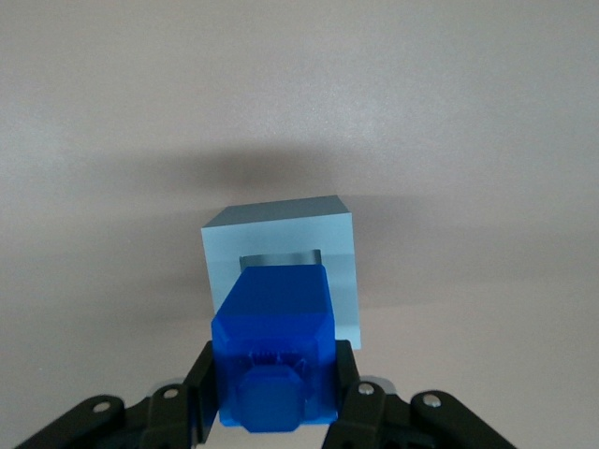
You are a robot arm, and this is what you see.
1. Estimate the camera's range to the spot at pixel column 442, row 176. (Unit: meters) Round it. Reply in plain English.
About 0.28 meters from the camera.
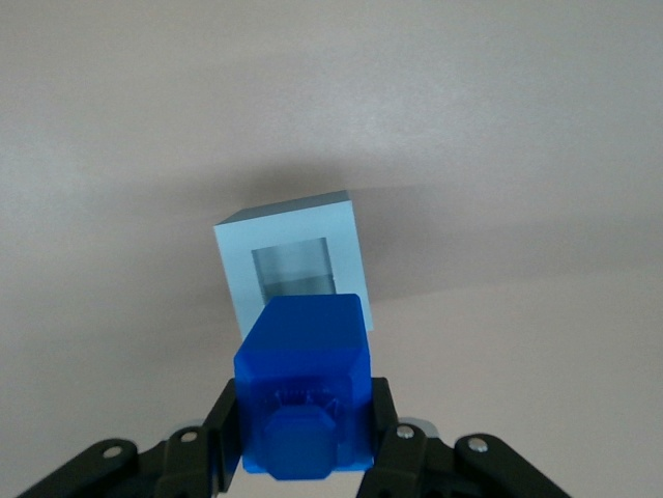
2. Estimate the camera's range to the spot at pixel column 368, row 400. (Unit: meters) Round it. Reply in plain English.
About 0.14 meters from the camera.
